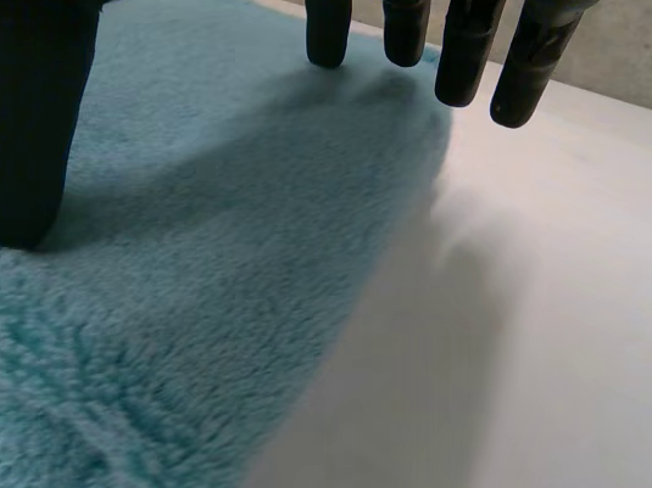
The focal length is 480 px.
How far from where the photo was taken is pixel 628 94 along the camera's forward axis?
514 mm

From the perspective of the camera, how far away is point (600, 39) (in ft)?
1.671

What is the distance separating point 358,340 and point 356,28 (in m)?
0.519

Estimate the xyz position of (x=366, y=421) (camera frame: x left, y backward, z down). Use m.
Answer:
(-0.016, -0.190, 0.070)

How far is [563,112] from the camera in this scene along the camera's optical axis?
0.442 m

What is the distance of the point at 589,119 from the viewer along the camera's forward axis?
17.29 inches

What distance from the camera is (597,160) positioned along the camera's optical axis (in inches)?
14.86

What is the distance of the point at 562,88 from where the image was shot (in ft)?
1.644

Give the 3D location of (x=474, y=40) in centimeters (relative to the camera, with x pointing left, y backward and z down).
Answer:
(-7.7, -24.8, -10.6)

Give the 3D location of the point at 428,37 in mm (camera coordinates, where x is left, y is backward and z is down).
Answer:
(-131, -614, -267)

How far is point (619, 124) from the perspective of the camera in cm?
44.2

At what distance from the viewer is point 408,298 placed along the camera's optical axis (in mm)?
239

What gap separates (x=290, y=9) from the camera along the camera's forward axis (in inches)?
26.23
